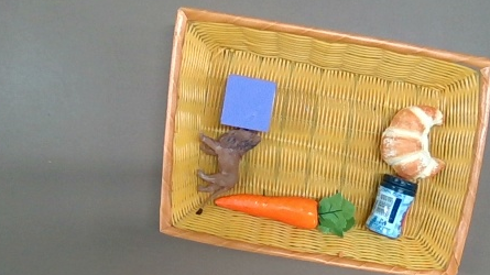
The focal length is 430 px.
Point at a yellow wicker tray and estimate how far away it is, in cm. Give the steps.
Pixel: (345, 84)
Endpoints: (167, 121), (479, 171)
Size in the image = sqrt((479 - 167)^2 + (171 - 121)^2) = 316 px
True size: about 39.7 cm
Depth = focal length * true size / size in the image = 430 * 39.7 / 316 = 54.0 cm
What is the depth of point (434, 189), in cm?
59.3
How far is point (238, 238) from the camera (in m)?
0.560
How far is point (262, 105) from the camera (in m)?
0.528
